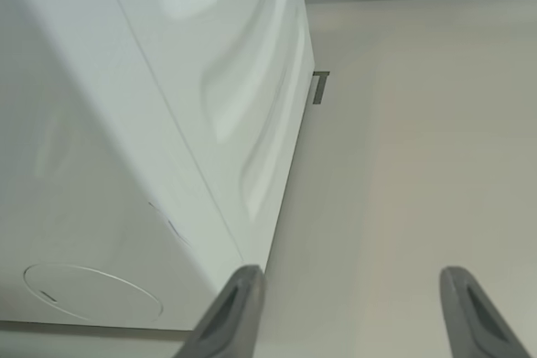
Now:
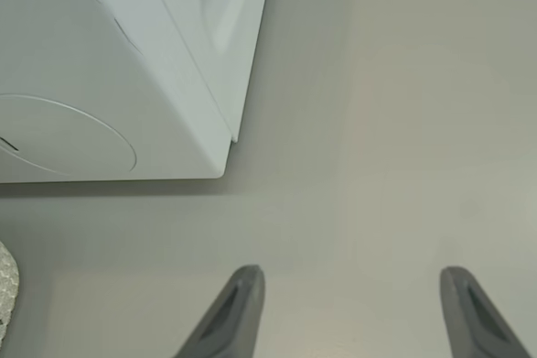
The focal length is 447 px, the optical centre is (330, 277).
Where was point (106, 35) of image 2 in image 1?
[157, 229]
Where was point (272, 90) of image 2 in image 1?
[293, 241]
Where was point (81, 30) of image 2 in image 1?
[136, 225]
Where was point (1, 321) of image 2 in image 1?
out of view
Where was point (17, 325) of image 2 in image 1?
out of view
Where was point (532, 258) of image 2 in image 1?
out of view
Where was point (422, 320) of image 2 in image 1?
out of view
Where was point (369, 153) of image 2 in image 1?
[383, 308]
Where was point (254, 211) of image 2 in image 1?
out of view
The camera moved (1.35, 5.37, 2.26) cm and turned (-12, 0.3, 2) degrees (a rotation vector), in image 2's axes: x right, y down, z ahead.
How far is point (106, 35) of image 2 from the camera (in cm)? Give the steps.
Same point in image 1: (157, 229)
Lens distortion: small
Corrected for the turn = (157, 229) rotated by (12, -0.3, -2) degrees = (143, 137)
Disparity in y = 137 - 35 = 102 px
Pixels from centre = 137 - 277 = -140 px
Depth = (focal length * move down - pixels from centre * move ahead) / disparity = (447 * 5.37 - (-140) * 2.26) / 102 = (2400.39 - (-316.4)) / 102 = 2716.79 / 102 = 26.6 cm
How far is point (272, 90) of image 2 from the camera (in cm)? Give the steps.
Same point in image 1: (293, 241)
Lens distortion: small
Corrected for the turn = (293, 241) rotated by (12, -0.3, -2) degrees = (286, 145)
Disparity in y = 145 - 90 = 55 px
Pixels from centre = 145 - 277 = -132 px
Depth = (focal length * move down - pixels from centre * move ahead) / disparity = (447 * 5.37 - (-132) * 2.26) / 55 = (2400.39 - (-298.32)) / 55 = 2698.71 / 55 = 49.1 cm
